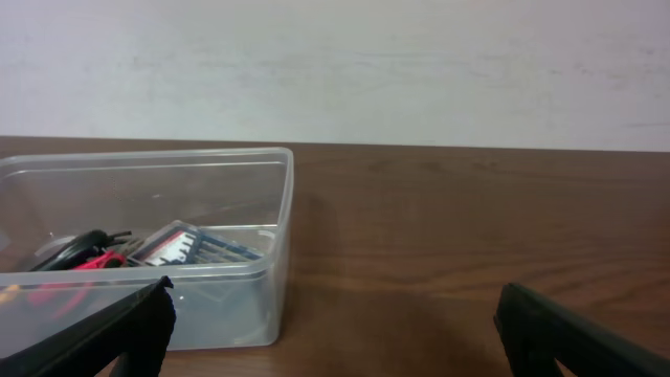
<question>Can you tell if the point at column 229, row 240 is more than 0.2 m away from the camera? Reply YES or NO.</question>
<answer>YES.</answer>
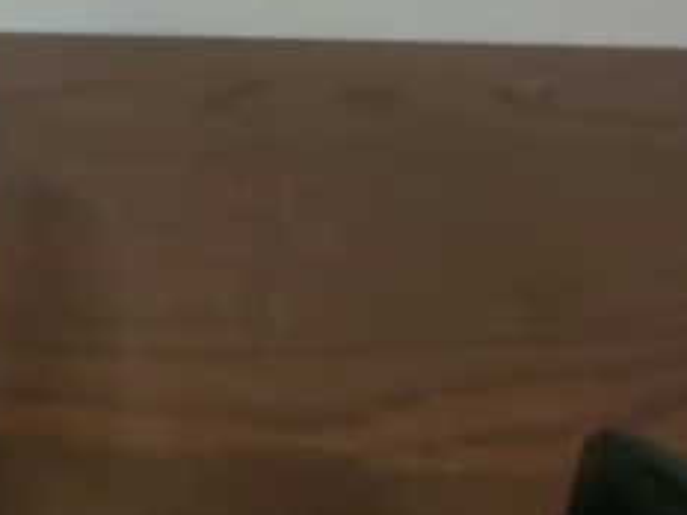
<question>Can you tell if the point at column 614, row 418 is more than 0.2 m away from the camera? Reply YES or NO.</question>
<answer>YES.</answer>
